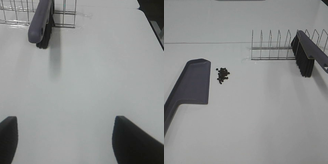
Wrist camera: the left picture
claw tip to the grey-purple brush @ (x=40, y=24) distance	0.29 metres
